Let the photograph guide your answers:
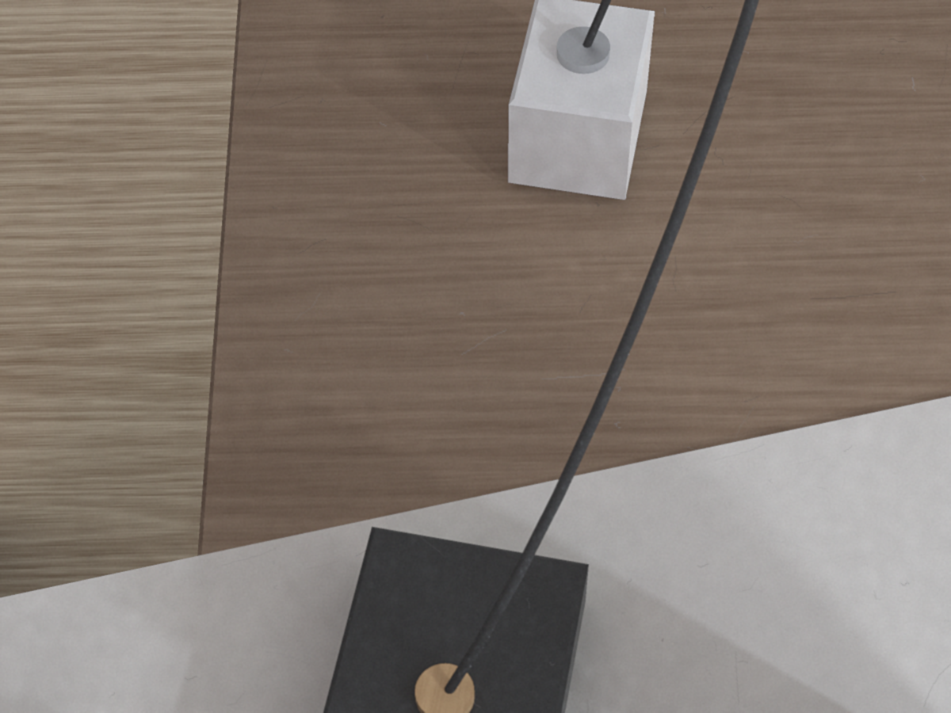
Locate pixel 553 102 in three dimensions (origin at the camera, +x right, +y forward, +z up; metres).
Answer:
(0.033, 0.762, 0.108)

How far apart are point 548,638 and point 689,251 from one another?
21.6 centimetres

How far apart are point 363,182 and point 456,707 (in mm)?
277

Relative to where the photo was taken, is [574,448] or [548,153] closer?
[574,448]

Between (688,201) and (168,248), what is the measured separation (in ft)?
4.368

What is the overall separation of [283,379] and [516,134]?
5.78 inches

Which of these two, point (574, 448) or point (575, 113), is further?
point (575, 113)

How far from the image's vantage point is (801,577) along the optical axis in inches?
27.61

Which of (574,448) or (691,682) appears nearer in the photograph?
(574,448)

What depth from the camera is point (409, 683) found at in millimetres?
641

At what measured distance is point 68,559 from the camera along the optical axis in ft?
5.289

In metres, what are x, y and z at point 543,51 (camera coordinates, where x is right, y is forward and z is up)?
(0.029, 0.779, 0.132)

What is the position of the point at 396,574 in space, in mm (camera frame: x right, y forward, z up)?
(-29, 665, -81)

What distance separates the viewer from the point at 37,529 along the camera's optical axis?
1629mm

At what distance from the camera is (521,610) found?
656 mm

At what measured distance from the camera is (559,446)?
0.738m

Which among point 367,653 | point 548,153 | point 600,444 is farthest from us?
point 548,153

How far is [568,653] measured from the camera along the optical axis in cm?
64.7

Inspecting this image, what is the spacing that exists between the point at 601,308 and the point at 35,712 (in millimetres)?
287

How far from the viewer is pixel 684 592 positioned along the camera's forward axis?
69.8 cm

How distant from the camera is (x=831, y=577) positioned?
70.1 cm

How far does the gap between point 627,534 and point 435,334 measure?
4.91 inches

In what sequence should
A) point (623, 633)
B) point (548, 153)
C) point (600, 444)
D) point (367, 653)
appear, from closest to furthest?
point (367, 653)
point (623, 633)
point (600, 444)
point (548, 153)
